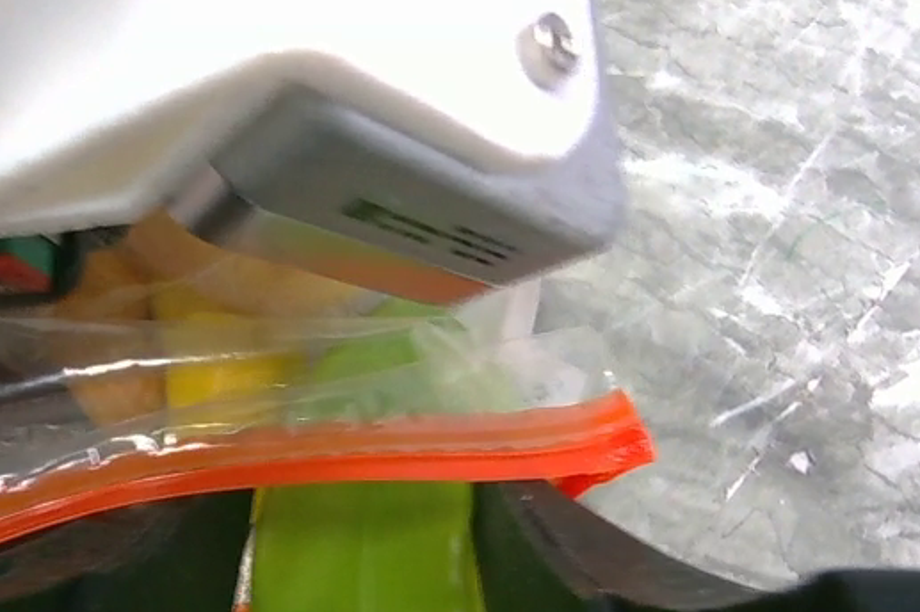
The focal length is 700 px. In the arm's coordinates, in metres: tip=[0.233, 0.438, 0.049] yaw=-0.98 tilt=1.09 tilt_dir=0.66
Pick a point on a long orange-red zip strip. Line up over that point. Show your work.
Long orange-red zip strip: pixel (335, 456)
Where the gripper would land: (358, 449)
Gap right in the picture ≈ 0.001 m
Gap up in the picture ≈ -0.004 m
Picture right, in the arm's axes = (cos(yaw), sin(yaw)) = (cos(-0.98), sin(-0.98)) = (0.557, -0.830)
Picture up, in the arm's axes = (-sin(yaw), cos(yaw)) = (0.830, 0.557)
Move = gap right · picture right + gap up · picture up = 0.001 · (0.557, -0.830) + (-0.004) · (0.830, 0.557) = (-0.003, -0.003) m
Target = tip + move = (0.233, 0.438) + (-0.003, -0.003) = (0.230, 0.435) m
Distance to move = √((-0.003)² + (-0.003)²) = 0.004 m
Lined up already (within 0.02 m)? 0.004 < 0.02, so yes
